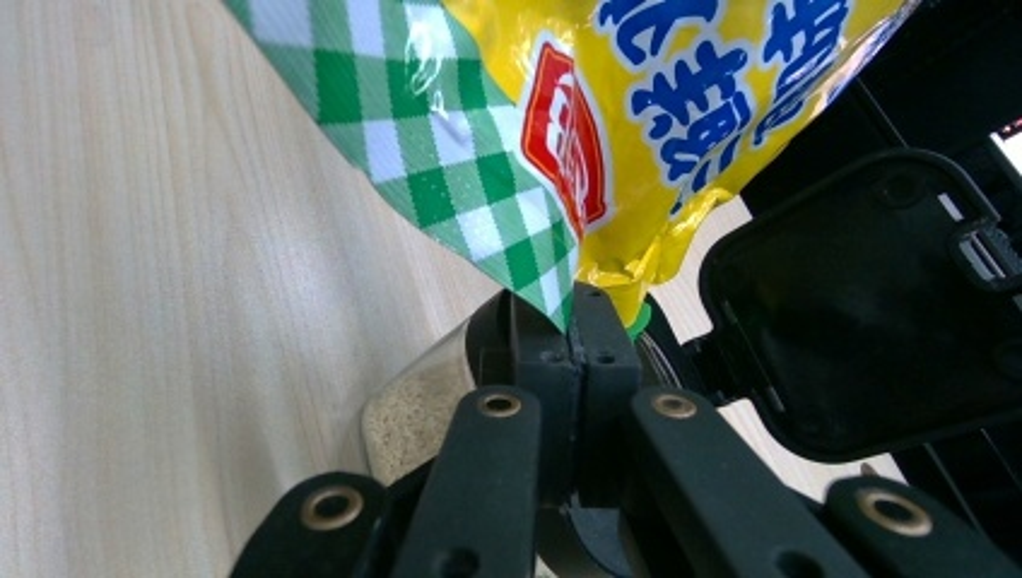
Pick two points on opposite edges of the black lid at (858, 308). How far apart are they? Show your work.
Real size ≈ 7.5 cm
Edges: (825, 181), (896, 447)
Size in the image = √((896 - 825)² + (447 - 181)²) = 275 px
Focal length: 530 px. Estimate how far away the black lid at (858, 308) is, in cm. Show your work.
Distance = focal length · real size / size in the image = 530 · 7.5 / 275 = 14.5 cm
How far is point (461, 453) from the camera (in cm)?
6.2
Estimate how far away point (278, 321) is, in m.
0.175
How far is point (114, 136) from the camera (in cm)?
17.1
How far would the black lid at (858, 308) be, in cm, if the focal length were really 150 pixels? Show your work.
Distance = focal length · real size / size in the image = 150 · 7.5 / 275 = 4.1 cm
